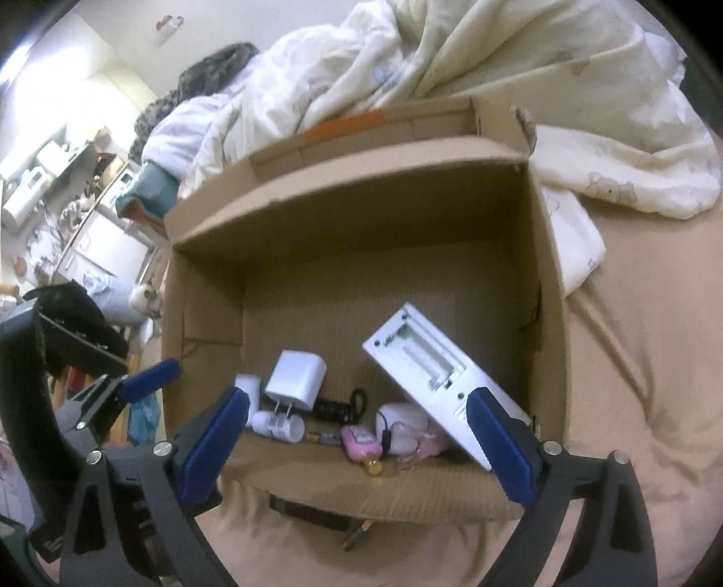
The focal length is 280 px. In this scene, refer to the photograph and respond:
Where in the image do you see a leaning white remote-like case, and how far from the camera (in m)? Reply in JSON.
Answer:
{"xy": [434, 370], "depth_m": 0.175}

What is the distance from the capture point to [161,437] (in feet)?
3.373

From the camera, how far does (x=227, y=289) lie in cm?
27.4

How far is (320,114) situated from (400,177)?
0.230 meters

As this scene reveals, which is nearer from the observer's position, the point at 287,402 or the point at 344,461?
the point at 344,461

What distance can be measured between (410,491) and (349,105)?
1.310 feet

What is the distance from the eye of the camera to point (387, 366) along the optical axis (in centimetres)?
17.9

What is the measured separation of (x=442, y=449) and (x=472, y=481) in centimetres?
3.9

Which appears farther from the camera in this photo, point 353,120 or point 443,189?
point 353,120

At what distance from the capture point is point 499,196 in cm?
15.0

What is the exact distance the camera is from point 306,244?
23.2cm

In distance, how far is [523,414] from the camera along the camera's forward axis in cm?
14.8

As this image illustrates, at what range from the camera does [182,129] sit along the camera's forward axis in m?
0.413

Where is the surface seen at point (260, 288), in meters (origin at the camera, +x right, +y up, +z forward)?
(-0.108, 0.027, 0.290)

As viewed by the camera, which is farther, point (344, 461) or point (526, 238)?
point (344, 461)

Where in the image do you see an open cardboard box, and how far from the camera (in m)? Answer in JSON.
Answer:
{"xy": [551, 252], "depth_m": 0.106}

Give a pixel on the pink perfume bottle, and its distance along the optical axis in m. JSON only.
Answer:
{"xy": [361, 444], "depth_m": 0.189}

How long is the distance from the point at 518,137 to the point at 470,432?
185 mm

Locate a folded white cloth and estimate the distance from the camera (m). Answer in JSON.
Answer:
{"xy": [574, 239], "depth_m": 0.183}

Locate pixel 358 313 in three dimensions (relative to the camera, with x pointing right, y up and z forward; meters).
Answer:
(-0.001, -0.001, 0.246)

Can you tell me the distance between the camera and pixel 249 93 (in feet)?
0.994
